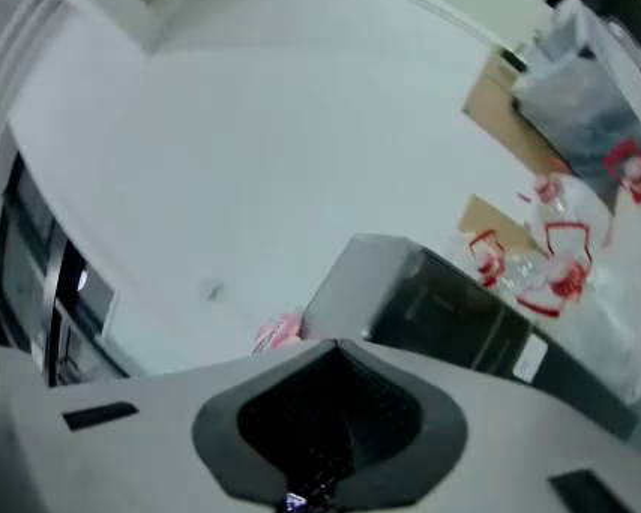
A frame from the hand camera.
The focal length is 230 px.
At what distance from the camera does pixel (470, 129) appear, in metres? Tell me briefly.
The range from the camera to pixel (470, 129) is 0.821 m.
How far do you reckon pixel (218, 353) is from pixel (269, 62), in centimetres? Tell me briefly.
The real-world distance between pixel (218, 353) and pixel (269, 62) is approximately 138.0 cm.
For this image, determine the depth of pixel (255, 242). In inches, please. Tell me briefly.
The distance from the camera to pixel (255, 242) is 36.4 in.
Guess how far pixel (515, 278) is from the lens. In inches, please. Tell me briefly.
The distance between the lens and pixel (515, 278) is 20.7 in.
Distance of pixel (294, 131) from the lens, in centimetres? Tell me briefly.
In camera coordinates, pixel (294, 131) has a depth of 86.4 cm.
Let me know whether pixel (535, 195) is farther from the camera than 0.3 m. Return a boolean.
true
